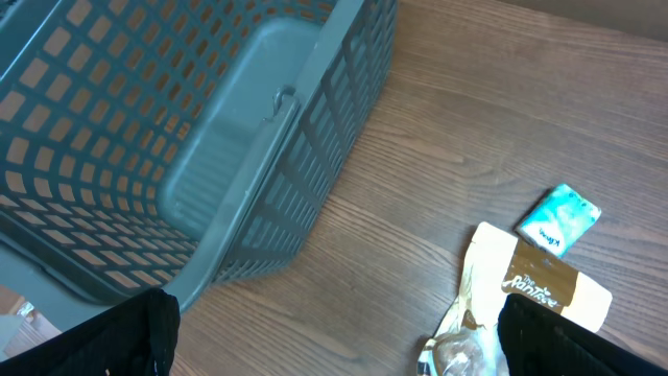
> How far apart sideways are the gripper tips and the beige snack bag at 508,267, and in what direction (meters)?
Right by 0.185 m
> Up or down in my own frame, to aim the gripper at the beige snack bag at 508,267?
Down
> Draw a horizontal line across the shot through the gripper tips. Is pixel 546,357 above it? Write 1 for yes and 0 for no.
0
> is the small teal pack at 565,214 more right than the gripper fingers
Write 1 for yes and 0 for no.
1
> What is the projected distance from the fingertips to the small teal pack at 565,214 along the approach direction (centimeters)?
25.6 cm
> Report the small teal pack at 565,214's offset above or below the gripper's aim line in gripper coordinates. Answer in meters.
Down by 0.120 m
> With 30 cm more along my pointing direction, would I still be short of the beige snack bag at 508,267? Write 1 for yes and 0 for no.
0
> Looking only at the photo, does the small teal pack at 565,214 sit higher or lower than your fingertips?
Higher
